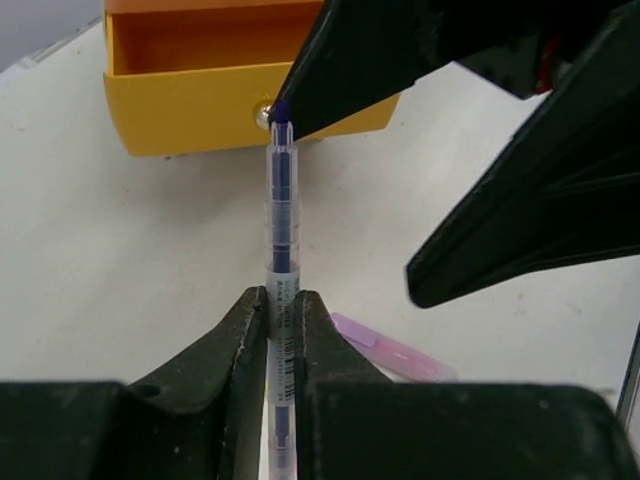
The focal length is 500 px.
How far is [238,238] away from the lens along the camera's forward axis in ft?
1.562

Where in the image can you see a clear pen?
(281,229)

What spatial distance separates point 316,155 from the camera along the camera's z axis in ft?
1.784

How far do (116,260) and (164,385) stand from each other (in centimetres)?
40.6

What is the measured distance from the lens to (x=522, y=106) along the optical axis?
0.625 metres

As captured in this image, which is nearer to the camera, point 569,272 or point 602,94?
point 602,94

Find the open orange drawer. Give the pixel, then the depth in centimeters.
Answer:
[222, 89], 35.6 centimeters

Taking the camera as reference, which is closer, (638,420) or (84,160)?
(638,420)

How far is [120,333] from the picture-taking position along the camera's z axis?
0.413m

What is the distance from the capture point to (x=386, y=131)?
0.575 metres

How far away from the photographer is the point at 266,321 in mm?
128

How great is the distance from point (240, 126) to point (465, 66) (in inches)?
9.11

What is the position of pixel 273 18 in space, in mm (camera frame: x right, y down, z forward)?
(-41, -196, 440)

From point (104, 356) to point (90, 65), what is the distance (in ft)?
1.199

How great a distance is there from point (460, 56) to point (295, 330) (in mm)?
127

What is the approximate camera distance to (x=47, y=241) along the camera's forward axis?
0.450 meters

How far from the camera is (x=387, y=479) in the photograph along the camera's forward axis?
0.100 ft

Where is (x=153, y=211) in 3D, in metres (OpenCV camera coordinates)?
(-0.163, -0.028, 0.482)
